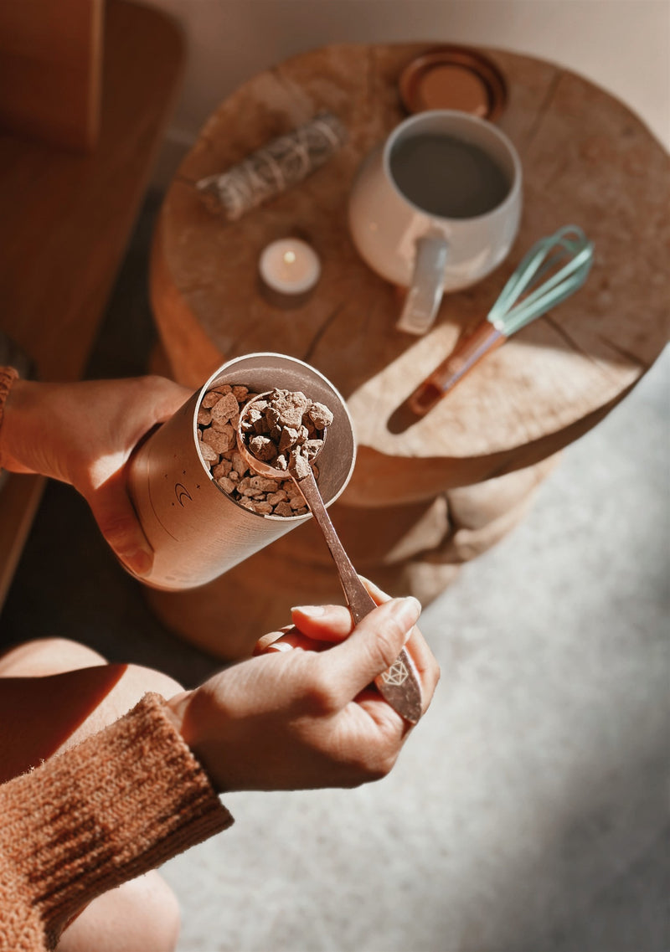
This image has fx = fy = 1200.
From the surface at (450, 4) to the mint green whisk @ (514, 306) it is 31 cm.
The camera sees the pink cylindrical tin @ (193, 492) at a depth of 51 cm.
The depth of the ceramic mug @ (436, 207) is 70 cm.
